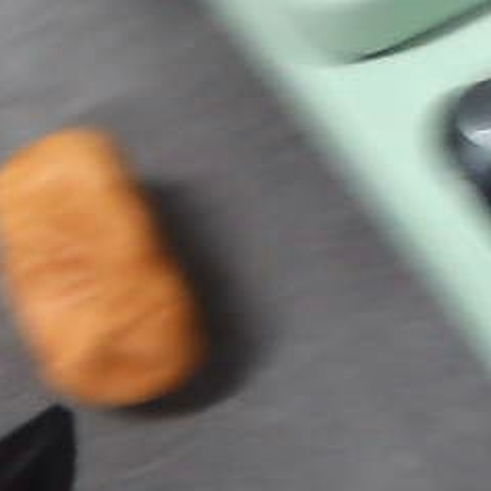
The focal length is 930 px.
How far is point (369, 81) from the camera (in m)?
0.307
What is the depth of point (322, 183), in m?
0.352
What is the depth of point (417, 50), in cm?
31.3
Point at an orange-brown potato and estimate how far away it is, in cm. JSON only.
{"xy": [94, 286], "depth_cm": 28.5}
